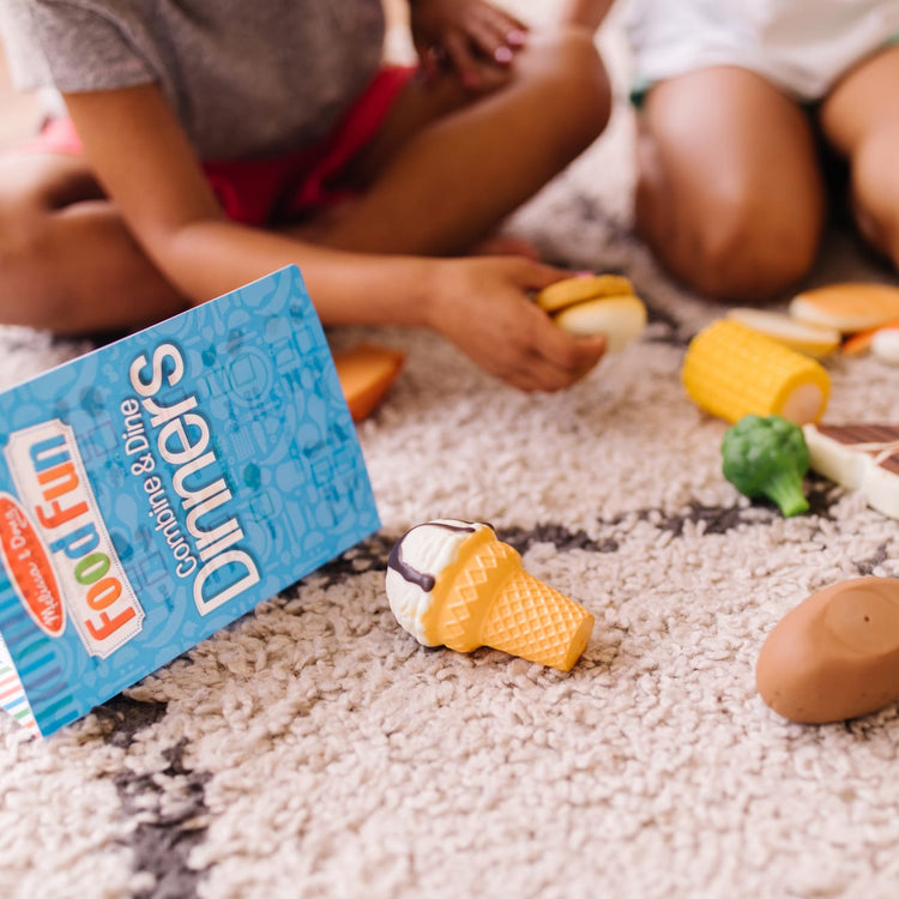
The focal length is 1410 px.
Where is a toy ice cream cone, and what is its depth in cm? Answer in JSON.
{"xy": [481, 596], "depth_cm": 60.7}
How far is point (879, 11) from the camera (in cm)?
88.7
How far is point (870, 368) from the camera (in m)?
0.785
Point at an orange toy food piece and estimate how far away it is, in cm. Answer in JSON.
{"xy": [367, 375], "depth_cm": 79.4}
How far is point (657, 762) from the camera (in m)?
0.571
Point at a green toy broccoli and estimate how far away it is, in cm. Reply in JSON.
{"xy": [767, 460], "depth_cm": 67.6}
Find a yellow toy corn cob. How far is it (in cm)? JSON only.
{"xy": [753, 375], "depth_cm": 73.0}
